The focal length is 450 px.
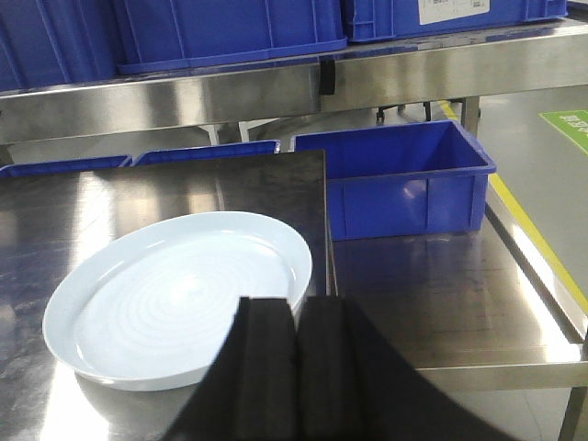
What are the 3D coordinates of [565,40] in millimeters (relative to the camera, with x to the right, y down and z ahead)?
(288, -174, 488)

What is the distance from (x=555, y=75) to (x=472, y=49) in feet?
0.318

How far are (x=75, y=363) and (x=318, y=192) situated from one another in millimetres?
262

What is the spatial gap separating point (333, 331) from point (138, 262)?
1.023 ft

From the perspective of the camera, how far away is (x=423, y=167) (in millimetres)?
1260

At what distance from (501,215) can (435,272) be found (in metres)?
0.263

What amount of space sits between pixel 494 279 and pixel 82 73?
85.3 centimetres

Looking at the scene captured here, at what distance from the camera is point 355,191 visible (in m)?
1.086

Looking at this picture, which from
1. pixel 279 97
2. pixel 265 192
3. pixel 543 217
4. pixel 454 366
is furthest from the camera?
pixel 543 217

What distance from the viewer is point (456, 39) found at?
58.8 cm

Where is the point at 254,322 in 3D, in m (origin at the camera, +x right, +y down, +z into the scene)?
(-0.009, 0.026, 0.100)

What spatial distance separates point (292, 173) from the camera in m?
0.512

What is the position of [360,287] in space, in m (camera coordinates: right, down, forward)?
(0.146, 0.182, 1.003)

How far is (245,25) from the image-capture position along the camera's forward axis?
68.4 cm

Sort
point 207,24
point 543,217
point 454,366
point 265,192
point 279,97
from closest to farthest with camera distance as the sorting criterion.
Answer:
point 265,192 → point 279,97 → point 207,24 → point 454,366 → point 543,217

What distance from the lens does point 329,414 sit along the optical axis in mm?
78

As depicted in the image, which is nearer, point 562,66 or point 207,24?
point 562,66

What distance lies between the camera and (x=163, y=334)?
0.316 m

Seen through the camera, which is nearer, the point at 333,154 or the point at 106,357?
the point at 106,357

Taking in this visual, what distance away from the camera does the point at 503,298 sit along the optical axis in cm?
90.2

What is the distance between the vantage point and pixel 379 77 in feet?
1.712

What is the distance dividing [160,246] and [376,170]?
95.3 centimetres

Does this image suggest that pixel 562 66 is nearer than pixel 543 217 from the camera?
Yes
